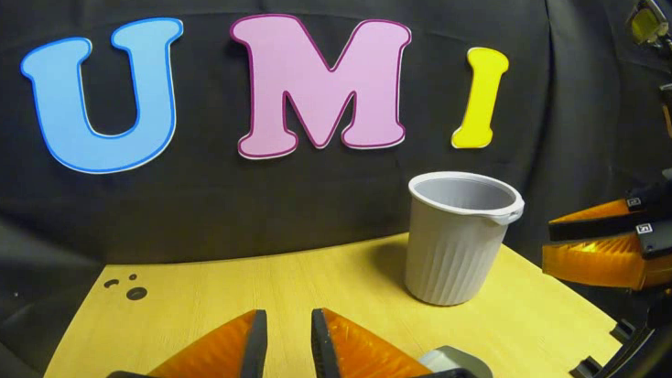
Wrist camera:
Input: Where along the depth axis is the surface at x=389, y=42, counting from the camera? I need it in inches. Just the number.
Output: 15.5
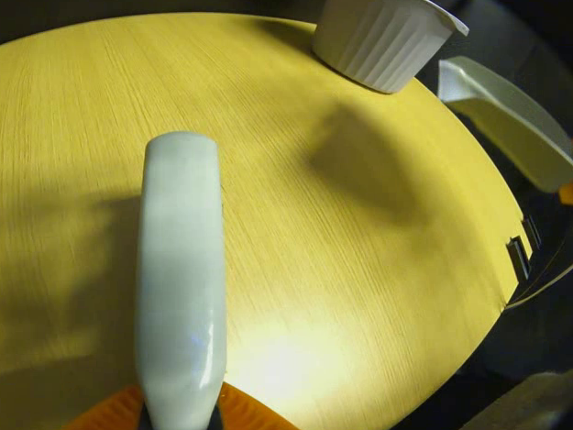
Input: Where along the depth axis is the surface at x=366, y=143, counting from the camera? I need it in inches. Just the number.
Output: 11.4
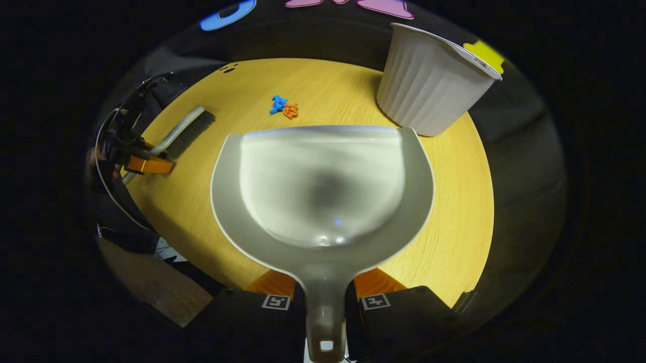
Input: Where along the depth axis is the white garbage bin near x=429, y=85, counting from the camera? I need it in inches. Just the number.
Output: 6.4
